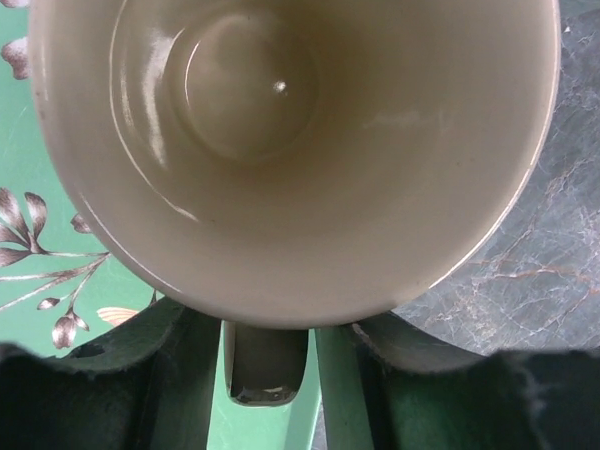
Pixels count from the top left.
Question: Which way is the cream mug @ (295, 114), left or right of the gripper jaws?
Answer: right

Question: gripper pushed 7cm where it points... still short of the cream mug?
Answer: no

